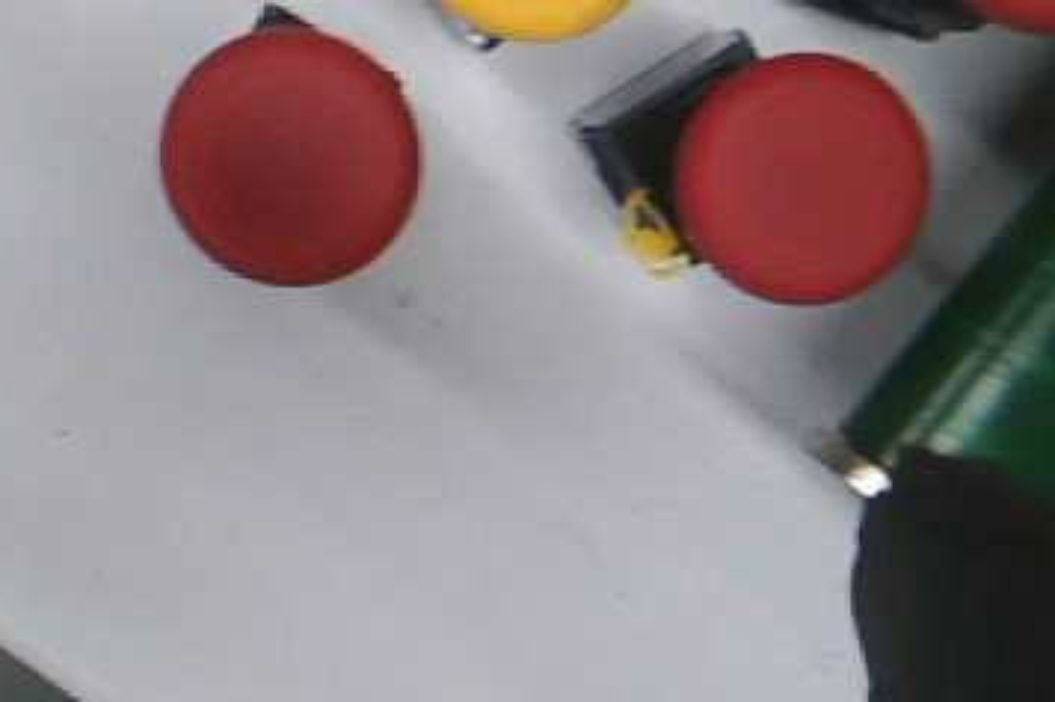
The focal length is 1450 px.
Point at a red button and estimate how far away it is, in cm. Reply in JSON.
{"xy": [291, 137], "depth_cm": 20.9}
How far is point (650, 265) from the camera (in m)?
0.260
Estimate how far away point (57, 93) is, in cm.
27.9
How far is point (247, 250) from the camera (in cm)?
21.1
